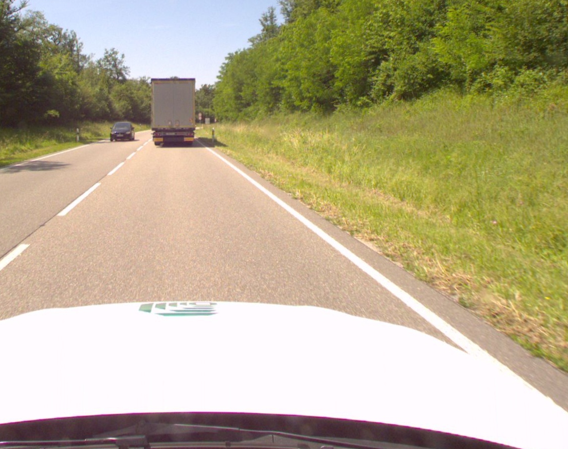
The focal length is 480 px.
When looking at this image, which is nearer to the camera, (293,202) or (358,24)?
(293,202)

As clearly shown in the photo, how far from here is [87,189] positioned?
32.9 ft

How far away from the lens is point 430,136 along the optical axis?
15.4 metres

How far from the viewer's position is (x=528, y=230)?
6600 mm

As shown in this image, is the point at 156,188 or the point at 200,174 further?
the point at 200,174

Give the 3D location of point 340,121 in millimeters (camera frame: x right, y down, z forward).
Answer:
(2613, -5013, 24351)

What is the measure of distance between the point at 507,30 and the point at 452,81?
4.22 metres

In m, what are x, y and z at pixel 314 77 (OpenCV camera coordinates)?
(1.80, -8.67, 29.16)

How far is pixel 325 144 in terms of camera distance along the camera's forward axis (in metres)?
17.6

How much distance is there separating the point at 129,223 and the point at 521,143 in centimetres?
921

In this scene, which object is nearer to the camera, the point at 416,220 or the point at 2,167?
the point at 416,220

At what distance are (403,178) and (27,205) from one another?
7.25m

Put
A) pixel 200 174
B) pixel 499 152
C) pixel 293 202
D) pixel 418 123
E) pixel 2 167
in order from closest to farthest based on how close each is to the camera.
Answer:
1. pixel 293 202
2. pixel 499 152
3. pixel 200 174
4. pixel 2 167
5. pixel 418 123

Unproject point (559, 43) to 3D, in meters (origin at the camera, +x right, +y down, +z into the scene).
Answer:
(7.25, -4.93, 14.35)

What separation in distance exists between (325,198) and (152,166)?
8040mm

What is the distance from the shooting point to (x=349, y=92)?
25.4 metres

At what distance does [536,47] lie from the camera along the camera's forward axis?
15372 mm

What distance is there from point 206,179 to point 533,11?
406 inches

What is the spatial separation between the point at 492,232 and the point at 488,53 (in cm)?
1137

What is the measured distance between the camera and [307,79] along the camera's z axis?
29090 millimetres

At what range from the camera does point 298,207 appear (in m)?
8.56

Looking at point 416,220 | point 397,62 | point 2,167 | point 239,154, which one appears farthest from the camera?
point 397,62

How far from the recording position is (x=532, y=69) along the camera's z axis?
15240 mm
